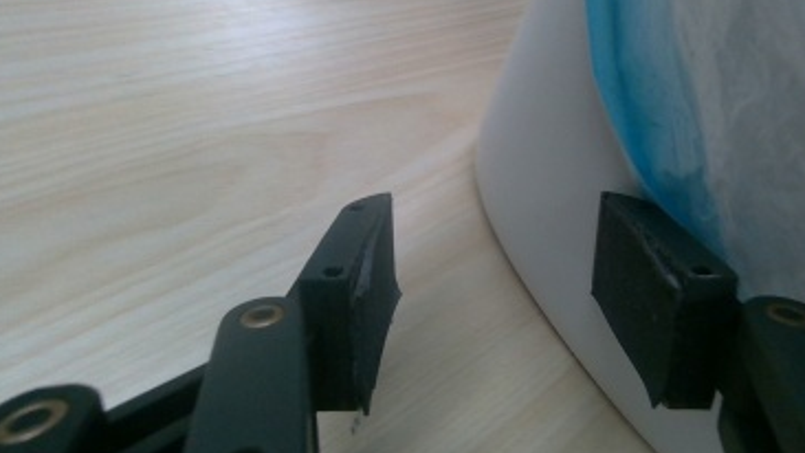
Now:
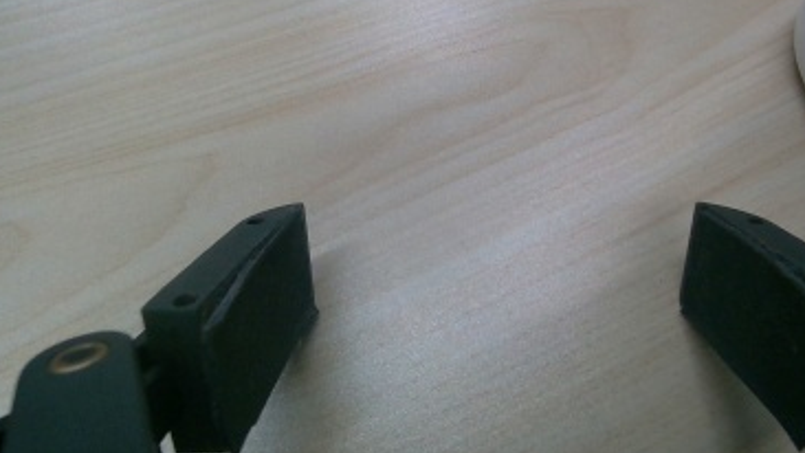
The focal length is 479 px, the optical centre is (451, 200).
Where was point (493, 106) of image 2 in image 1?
[175, 233]
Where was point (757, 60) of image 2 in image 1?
[432, 184]
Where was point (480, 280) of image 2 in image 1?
hidden
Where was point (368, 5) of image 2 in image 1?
[47, 120]
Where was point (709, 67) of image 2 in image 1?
[390, 190]
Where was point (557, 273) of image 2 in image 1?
hidden
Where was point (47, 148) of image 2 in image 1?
out of view
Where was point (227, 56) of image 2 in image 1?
out of view
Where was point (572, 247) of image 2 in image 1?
hidden
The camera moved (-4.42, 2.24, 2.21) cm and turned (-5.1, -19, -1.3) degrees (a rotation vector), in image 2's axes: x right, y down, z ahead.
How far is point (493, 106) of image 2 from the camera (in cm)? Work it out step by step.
Match in image 1: (175, 233)
Lens distortion: small
With the camera's turn undone = (175, 233) rotated by (5.1, 19, 1.3) degrees = (359, 185)
Disparity in x = 359 - 493 = -134 px
Pixels from centre = 359 - 451 = -92 px
Depth = (focal length * move right - pixels from centre * move ahead) / disparity = (479 * (-4.42) - (-92) * 2.21) / (-134) = (-2117.18 - (-203.32)) / (-134) = -1913.86 / (-134) = 14.3 cm
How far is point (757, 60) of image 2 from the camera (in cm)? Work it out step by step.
Match in image 1: (432, 184)
Lens distortion: small
With the camera's turn undone = (432, 184) rotated by (5.1, 19, 1.3) degrees = (596, 140)
Disparity in x = 596 - 757 = -161 px
Pixels from centre = 596 - 451 = 145 px
Depth = (focal length * move right - pixels from centre * move ahead) / disparity = (479 * (-4.42) - 145 * 2.21) / (-161) = (-2117.18 - 320.45) / (-161) = -2437.63 / (-161) = 15.1 cm
